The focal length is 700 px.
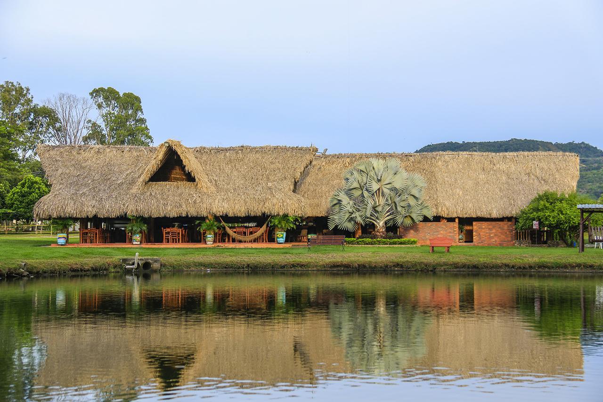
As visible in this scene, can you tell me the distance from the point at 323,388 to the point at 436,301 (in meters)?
9.06

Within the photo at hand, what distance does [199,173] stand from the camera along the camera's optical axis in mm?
35188

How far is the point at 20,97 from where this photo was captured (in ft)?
230

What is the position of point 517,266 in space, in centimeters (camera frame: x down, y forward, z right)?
(247, 2666, 819)

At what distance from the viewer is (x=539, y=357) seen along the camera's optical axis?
12945 millimetres

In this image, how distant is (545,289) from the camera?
21766 mm

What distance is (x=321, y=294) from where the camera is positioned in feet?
67.7

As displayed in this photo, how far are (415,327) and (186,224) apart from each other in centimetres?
2346

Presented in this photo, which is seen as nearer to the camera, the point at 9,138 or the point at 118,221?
the point at 118,221

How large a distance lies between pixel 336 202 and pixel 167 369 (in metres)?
24.5

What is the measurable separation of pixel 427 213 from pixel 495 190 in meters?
4.76

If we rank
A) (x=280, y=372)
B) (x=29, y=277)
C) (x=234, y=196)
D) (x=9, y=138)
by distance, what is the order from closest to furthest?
1. (x=280, y=372)
2. (x=29, y=277)
3. (x=234, y=196)
4. (x=9, y=138)

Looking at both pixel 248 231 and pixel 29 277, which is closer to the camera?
pixel 29 277

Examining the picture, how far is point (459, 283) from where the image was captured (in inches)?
914

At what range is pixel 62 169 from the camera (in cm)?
3703

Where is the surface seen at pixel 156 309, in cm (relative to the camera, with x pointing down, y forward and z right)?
(278, 1808, -374)

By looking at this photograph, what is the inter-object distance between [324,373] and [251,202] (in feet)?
75.0

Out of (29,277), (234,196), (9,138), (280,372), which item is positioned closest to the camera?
(280,372)

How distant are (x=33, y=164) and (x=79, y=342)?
55.1 meters

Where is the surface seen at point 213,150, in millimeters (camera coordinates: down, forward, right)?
(-2784, 39000, -4902)

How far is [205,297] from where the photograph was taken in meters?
20.2

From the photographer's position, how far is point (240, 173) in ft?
121

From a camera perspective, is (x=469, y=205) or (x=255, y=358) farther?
(x=469, y=205)
